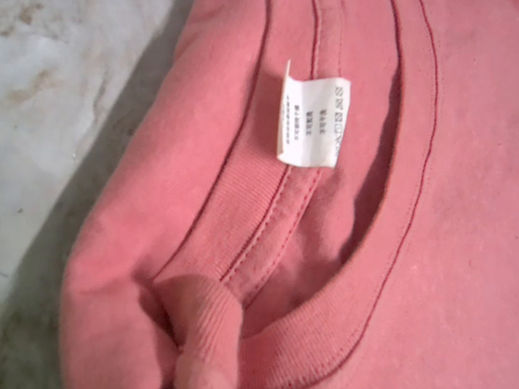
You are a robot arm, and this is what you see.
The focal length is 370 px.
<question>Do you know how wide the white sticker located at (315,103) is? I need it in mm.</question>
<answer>19 mm</answer>
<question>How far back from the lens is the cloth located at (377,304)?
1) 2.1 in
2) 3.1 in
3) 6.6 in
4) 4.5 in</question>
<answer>4)</answer>
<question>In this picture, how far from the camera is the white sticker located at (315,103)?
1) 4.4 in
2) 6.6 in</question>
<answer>1)</answer>
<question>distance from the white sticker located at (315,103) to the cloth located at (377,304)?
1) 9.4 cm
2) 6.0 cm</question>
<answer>2)</answer>
